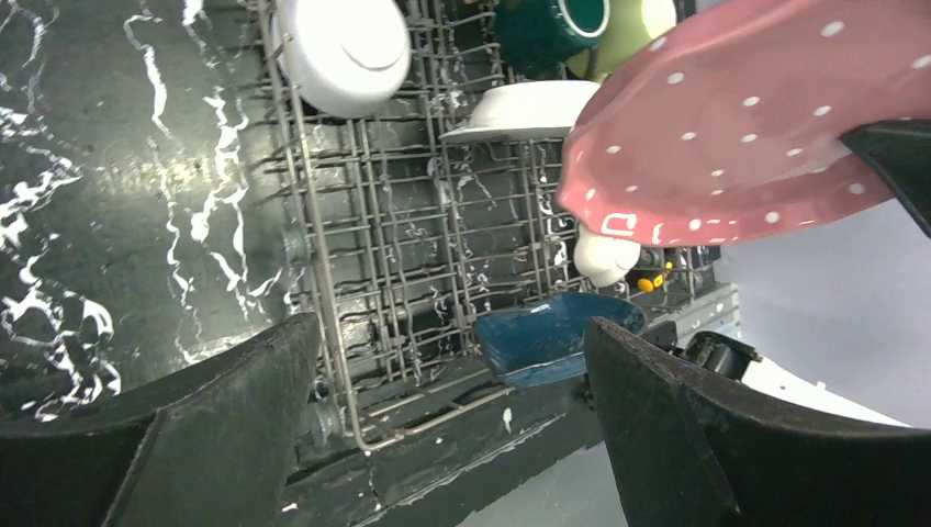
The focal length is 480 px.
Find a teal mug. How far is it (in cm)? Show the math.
Pixel: (548, 30)
Edges: (496, 38), (599, 38)
Apparent span = 599 - 496 = 103 px
Physical span ≈ 10.4 cm
Depth = focal length · physical span / apparent span = 480 · 10.4 / 103 = 48.5 cm
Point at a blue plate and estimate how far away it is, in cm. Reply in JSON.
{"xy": [531, 335], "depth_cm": 45.2}
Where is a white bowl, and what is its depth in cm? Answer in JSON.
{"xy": [350, 44], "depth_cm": 34.5}
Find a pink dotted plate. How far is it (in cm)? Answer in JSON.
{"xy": [709, 161], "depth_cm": 22.1}
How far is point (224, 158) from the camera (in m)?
0.360
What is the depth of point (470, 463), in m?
0.501
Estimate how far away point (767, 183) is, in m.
0.244
